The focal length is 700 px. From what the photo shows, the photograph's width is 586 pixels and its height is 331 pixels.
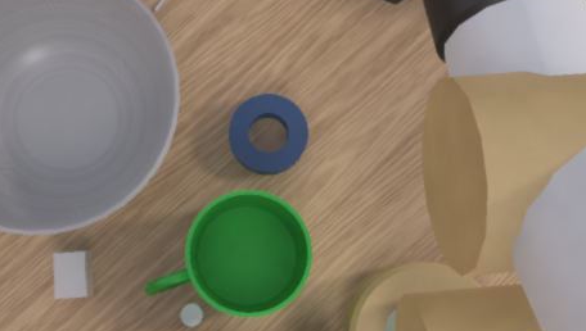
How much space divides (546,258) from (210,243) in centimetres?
33.1

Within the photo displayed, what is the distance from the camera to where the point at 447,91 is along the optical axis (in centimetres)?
31.4

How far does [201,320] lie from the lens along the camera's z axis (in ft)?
1.73

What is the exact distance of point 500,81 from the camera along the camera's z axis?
0.30m

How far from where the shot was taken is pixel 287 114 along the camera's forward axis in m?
0.56

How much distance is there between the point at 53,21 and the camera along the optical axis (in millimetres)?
544

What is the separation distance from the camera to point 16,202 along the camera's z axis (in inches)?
20.43

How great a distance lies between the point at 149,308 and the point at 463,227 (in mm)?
314

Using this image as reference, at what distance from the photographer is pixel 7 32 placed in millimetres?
537

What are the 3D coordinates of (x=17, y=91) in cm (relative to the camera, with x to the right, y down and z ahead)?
(-22.5, -6.1, 55.6)

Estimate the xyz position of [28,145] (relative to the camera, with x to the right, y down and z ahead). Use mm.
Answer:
(-214, -16, 553)

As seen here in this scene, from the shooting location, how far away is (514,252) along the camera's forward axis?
0.29m

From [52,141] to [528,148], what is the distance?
0.40 metres

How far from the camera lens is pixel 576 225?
259 mm

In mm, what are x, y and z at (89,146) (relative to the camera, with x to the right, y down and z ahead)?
(-165, -15, 557)
